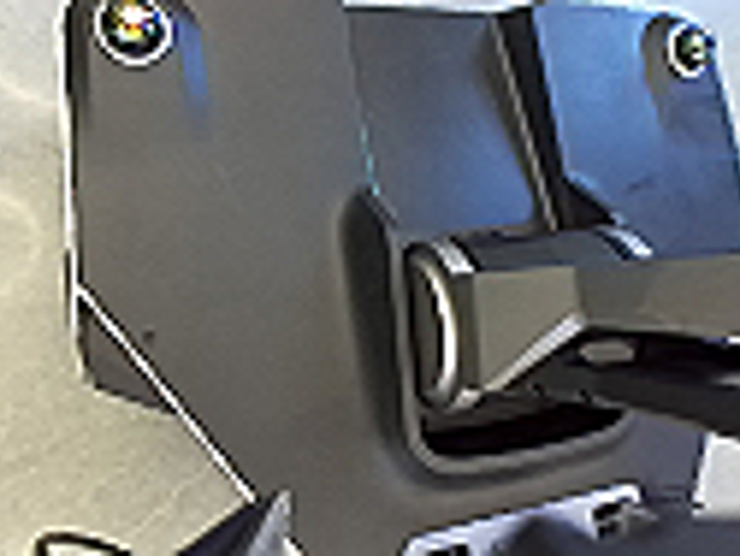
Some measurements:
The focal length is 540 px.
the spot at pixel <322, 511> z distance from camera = 15.2 inches.
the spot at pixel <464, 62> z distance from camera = 21.4 inches.
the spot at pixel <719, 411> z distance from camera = 8.9 inches.
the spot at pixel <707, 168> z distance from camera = 22.2 inches.
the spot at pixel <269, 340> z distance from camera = 15.6 inches.
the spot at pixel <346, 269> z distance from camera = 16.2 inches.
